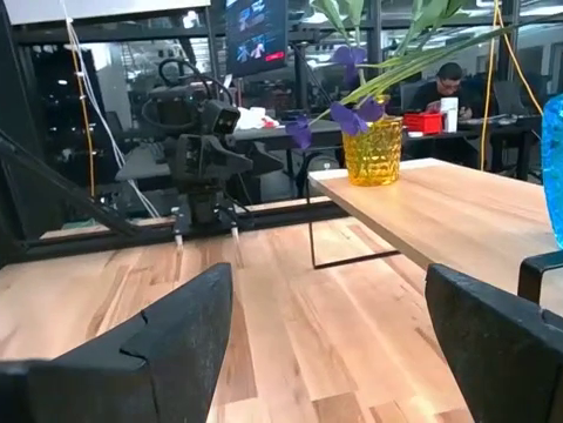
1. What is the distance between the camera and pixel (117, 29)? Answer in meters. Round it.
Around 3.20 m
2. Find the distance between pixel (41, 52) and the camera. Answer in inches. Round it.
Around 123 in
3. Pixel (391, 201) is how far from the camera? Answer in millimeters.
Around 370 mm
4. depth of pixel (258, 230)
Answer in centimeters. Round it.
Around 76 cm
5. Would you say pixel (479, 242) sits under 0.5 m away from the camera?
Yes
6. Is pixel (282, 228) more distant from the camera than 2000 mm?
No
